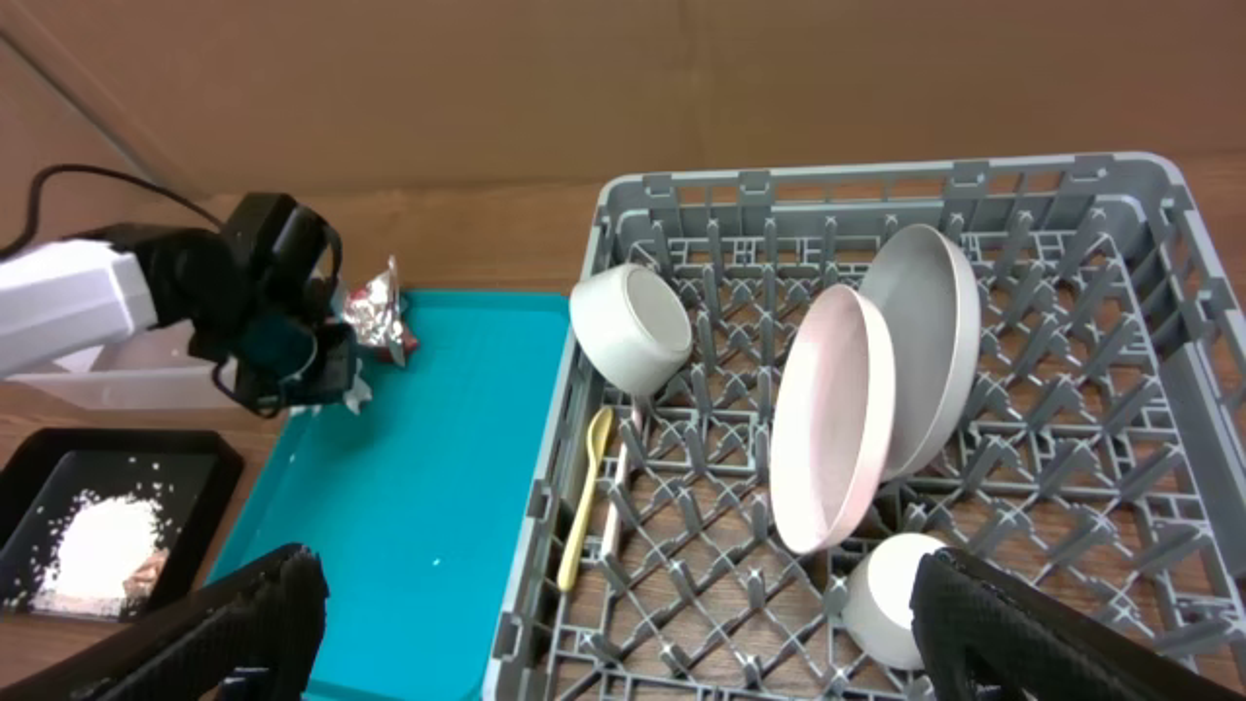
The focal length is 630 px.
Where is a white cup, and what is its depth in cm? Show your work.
Location: (629, 318)
Edge pixels: (597, 274), (667, 378)
Span in the image = √((667 - 597)² + (378 - 274)²) = 125 px
Actual span ≈ 10.4 cm
Depth = focal length × actual span / span in the image = 630 × 10.4 / 125 = 52.4 cm
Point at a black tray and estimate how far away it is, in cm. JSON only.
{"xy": [67, 460], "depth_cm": 71.4}
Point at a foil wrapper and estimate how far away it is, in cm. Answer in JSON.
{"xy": [374, 304], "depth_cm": 69.0}
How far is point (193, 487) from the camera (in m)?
0.655
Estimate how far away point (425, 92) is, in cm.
75.1
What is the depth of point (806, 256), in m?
0.643
